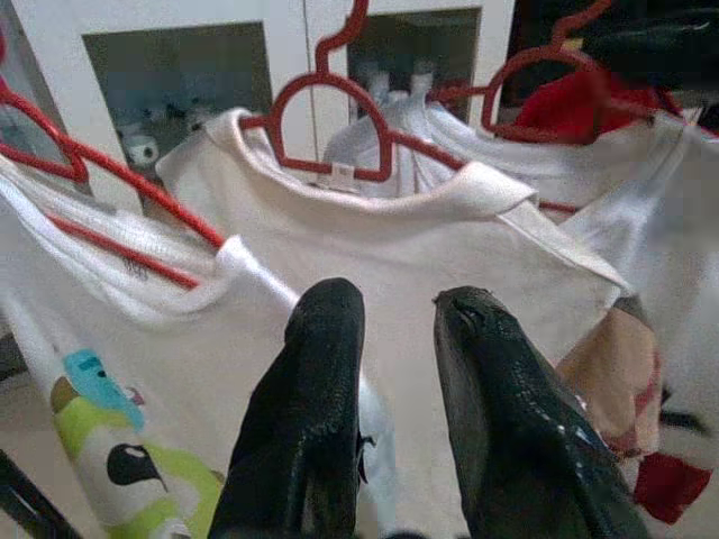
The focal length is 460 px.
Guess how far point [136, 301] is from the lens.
228 mm
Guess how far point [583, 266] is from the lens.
230 mm
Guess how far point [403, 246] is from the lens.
259 mm
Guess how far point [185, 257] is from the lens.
213 mm
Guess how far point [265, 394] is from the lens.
68 mm
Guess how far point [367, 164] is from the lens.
278 mm
